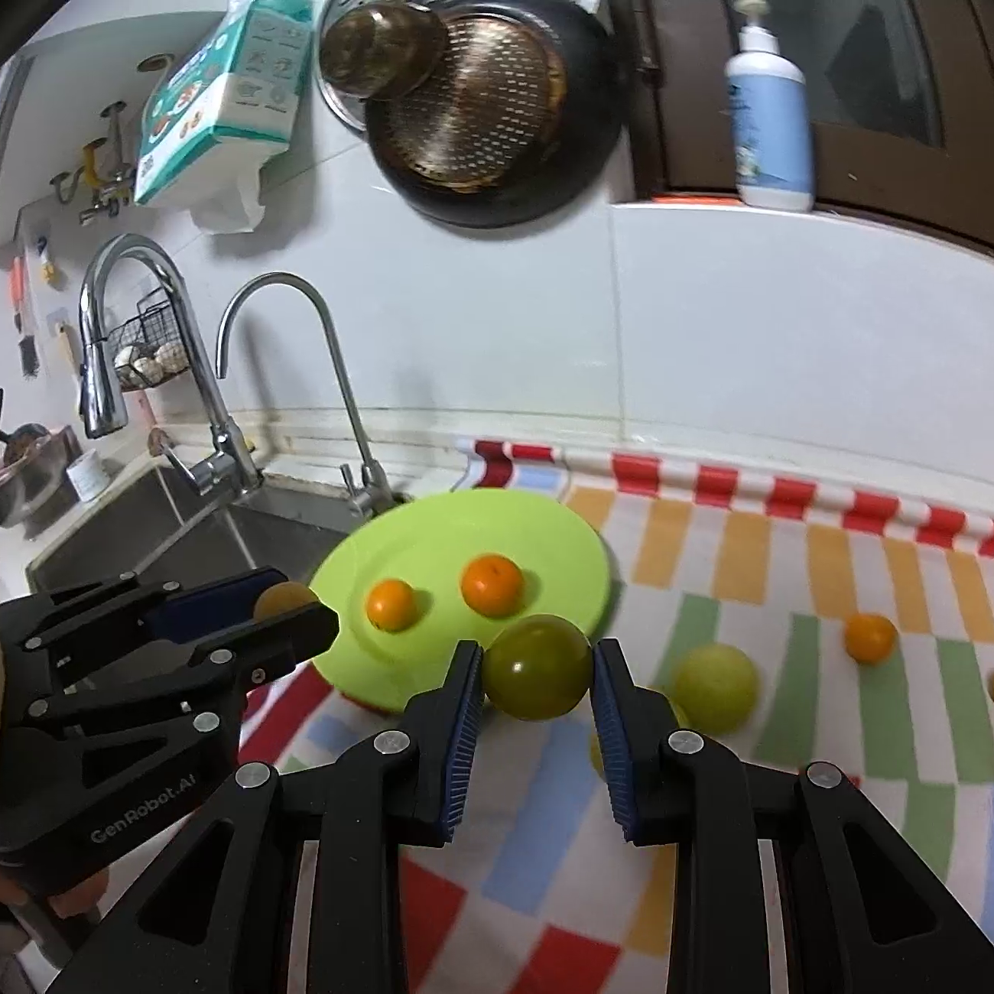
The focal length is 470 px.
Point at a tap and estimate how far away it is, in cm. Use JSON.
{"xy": [370, 498], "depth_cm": 42.5}
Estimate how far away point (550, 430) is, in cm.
43.5
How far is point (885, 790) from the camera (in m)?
0.17
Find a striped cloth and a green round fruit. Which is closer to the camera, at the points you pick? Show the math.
Striped cloth: at (540, 898), depth ~ 16.3 cm
Green round fruit: at (540, 664), depth ~ 10.8 cm
Depths: 10.8 < 16.3
Answer: green round fruit
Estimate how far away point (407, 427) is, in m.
0.49
